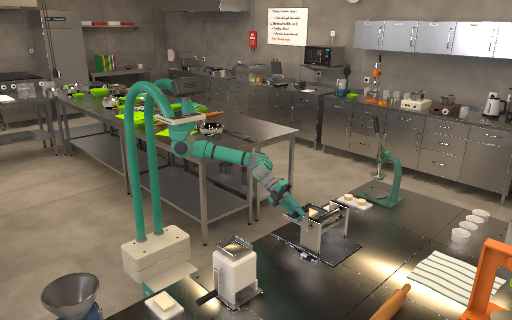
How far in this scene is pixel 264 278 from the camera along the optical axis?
161.9 cm

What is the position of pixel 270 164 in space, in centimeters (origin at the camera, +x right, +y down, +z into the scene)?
(7.6, 2.4, 199.1)

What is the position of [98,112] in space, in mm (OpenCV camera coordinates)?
(-1864, -562, 4503)

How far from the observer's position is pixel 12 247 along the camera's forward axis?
3.361 metres

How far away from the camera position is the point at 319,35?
6149mm

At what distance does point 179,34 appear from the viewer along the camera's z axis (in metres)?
8.889

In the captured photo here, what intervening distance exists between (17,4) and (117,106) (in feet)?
10.604

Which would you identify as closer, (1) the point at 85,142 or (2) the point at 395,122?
(2) the point at 395,122

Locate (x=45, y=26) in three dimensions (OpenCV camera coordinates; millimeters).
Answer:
(-3762, -2386, 6803)

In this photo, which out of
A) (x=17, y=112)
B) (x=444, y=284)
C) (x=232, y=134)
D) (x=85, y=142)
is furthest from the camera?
(x=17, y=112)

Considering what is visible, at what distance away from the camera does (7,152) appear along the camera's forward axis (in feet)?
18.729

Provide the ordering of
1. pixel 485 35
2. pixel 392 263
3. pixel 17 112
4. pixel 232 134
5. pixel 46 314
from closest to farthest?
pixel 392 263 → pixel 46 314 → pixel 232 134 → pixel 485 35 → pixel 17 112

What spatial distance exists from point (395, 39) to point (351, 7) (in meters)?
1.033

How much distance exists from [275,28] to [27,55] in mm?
4809

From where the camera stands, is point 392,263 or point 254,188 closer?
point 392,263

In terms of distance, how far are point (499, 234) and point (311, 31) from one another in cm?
495.3

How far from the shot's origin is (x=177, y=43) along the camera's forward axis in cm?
903.1

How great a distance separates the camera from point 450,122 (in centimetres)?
438.2

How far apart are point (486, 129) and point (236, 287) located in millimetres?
3817

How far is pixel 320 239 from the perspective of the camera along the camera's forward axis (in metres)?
1.725

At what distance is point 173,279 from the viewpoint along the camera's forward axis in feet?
8.637

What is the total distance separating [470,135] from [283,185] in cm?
349.3
